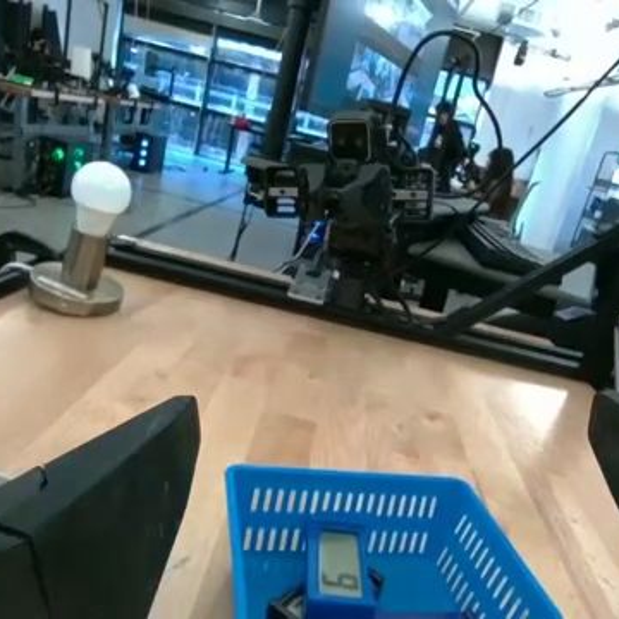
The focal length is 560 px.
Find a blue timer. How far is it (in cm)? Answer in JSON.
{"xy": [339, 582], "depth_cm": 28.4}
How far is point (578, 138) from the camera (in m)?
4.69
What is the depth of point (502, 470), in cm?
49.6
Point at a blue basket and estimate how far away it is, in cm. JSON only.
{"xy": [446, 559], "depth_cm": 34.3}
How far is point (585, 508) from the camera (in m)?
0.47
